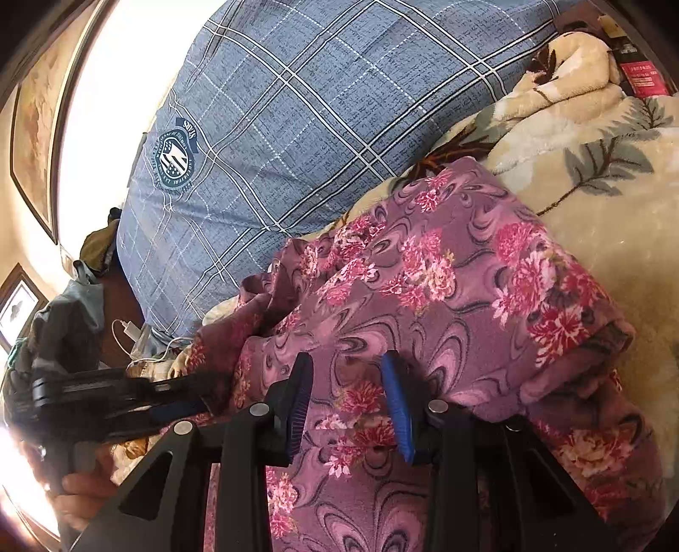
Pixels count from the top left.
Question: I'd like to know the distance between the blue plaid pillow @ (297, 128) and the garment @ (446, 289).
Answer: ~10.1 inches

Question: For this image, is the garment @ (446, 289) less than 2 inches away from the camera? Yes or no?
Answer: no

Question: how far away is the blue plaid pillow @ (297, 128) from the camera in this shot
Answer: ~10.1 inches

